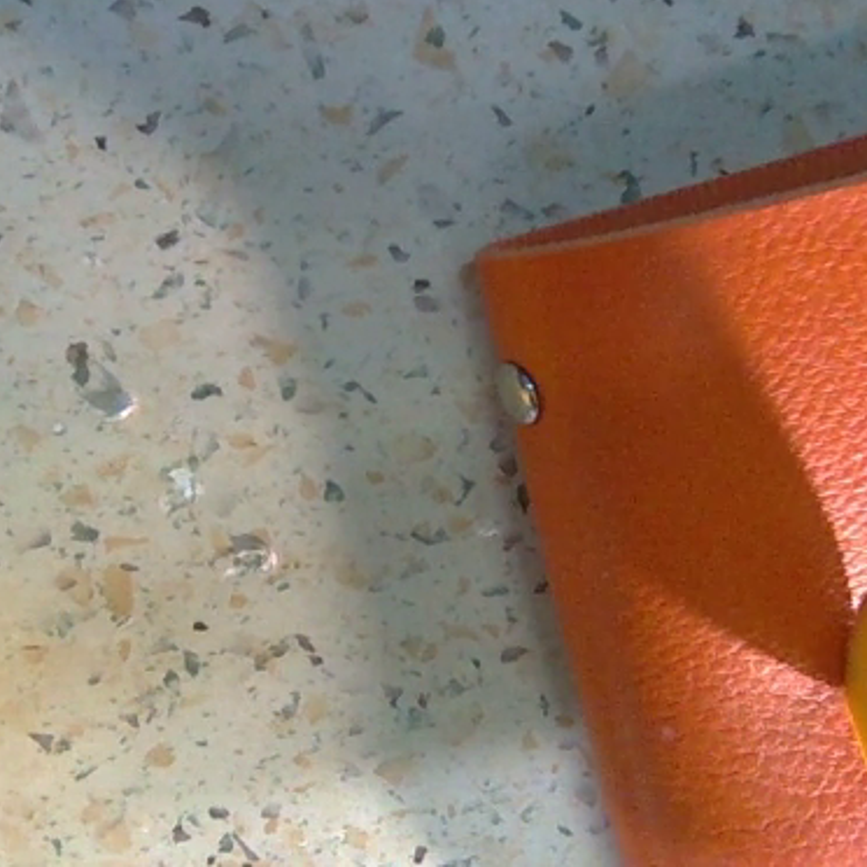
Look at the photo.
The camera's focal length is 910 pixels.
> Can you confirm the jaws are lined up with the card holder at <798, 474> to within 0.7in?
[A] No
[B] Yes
A
